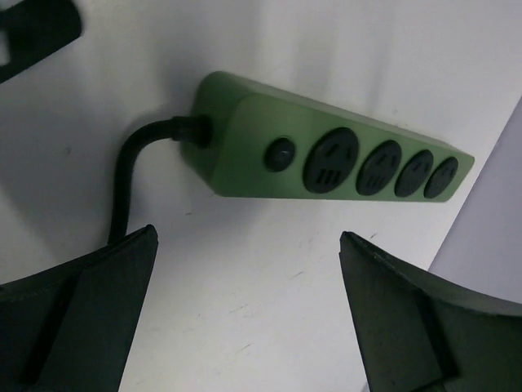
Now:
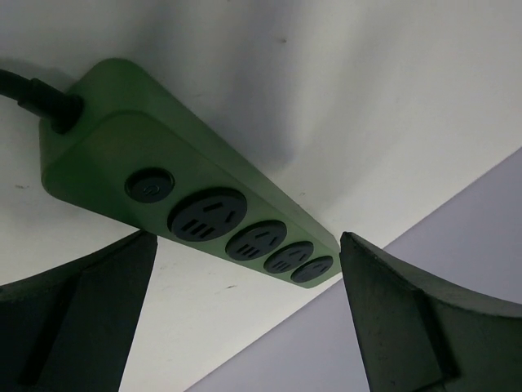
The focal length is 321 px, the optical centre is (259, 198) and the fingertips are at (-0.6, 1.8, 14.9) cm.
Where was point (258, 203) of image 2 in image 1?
[364, 131]
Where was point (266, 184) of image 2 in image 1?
[361, 116]
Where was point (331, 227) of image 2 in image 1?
[433, 134]
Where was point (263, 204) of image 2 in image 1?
[368, 129]
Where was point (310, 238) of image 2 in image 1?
[425, 146]
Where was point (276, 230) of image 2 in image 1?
[391, 149]
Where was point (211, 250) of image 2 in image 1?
[345, 195]
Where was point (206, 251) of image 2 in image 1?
[341, 198]
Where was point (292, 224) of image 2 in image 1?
[402, 138]
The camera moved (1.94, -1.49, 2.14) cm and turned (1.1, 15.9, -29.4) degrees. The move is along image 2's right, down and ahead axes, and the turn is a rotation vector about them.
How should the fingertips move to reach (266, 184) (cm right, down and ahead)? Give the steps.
Same point in image 1: (361, 116)
Lens distortion: small
With the camera's turn undone = (361, 116) rotated by (-1.1, -15.9, 29.4) degrees = (296, 162)
Parallax in x = 296 - 266 = 30 px
Pixels from centre = 296 - 259 = 37 px
Depth = (focal length · move right - pixels from centre · move ahead) / parallax = (321 · 1.94 - 37 · 2.14) / 30 = (622.74 - 79.18) / 30 = 543.56 / 30 = 18.1 cm
Right of the camera = (x - centre x) · depth / focal length = (266 - 259) · 18.1 / 321 = 0.4 cm
Down from the camera = (y - centre y) · depth / focal length = (184 - 198) · 18.1 / 321 = -0.8 cm
From the fingertips = (right, down, depth) - fingertips = (0.4, -0.8, 18.1) - (-0.6, 1.8, 14.9) = (1.0, -2.6, 3.2) cm
Would closing now pinch that exact spot? no
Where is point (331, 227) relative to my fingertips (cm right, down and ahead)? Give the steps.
Same point in image 1: (433, 134)
Lens distortion: small
With the camera's turn undone = (433, 134) rotated by (-1.1, -15.9, 29.4) degrees = (340, 209)
Parallax in y = 209 - 227 = -18 px
Pixels from centre = 209 - 198 = 11 px
Depth = (focal length · move down - pixels from centre · move ahead) / parallax = (321 · (-1.49) - 11 · 2.14) / (-18) = (-478.29 - 23.54) / (-18) = -501.83 / (-18) = 27.9 cm
Right of the camera = (x - centre x) · depth / focal length = (331 - 259) · 27.9 / 321 = 6.3 cm
Down from the camera = (y - centre y) · depth / focal length = (227 - 198) · 27.9 / 321 = 2.5 cm
From the fingertips = (right, down, depth) - fingertips = (6.3, 2.5, 27.9) - (-0.6, 1.8, 14.9) = (6.9, 0.7, 13.0) cm
Would closing now pinch that exact spot? no
